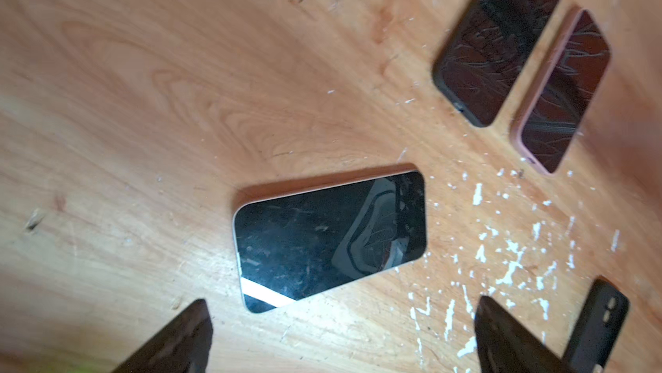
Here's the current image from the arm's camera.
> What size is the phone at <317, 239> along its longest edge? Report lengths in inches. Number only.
5.7
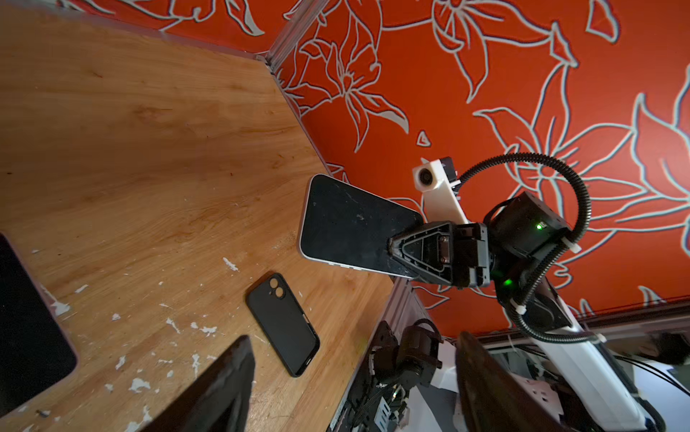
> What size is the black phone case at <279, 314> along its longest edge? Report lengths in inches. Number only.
5.9
